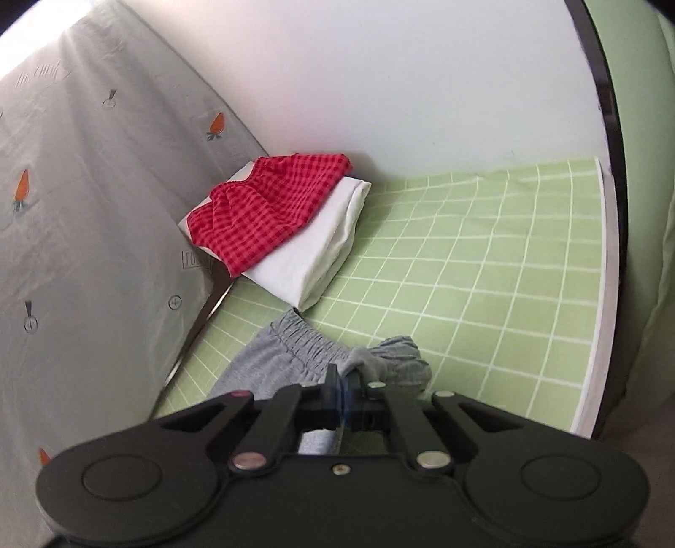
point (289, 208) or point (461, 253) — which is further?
point (289, 208)

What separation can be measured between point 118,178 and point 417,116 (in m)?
0.507

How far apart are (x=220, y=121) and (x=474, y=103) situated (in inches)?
19.78

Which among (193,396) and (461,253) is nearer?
(461,253)

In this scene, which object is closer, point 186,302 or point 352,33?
point 352,33

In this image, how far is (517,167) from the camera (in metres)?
0.348

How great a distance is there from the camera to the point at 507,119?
11.76 inches

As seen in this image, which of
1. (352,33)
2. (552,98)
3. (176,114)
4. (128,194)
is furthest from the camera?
(176,114)

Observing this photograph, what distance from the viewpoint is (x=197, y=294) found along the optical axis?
578 millimetres

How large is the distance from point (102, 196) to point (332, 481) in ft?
1.915

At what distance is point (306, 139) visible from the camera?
0.522 meters

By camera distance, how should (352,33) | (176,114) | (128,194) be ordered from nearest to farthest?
(352,33) → (128,194) → (176,114)

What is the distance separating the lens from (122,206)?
0.440 m

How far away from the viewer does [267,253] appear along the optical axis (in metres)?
0.435

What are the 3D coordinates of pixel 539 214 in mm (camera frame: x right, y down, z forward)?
(218, -87, 291)

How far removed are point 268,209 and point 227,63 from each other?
0.307 m

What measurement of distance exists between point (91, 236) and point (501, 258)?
0.601 metres

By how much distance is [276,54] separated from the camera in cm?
37.4

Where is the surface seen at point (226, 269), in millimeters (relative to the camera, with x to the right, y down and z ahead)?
(-263, -54, 669)

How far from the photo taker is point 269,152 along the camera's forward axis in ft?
2.001

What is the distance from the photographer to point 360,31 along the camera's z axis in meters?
0.290

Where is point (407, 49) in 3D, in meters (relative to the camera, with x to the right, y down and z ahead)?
(0.077, -0.292, 0.286)

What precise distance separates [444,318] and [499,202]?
172 mm
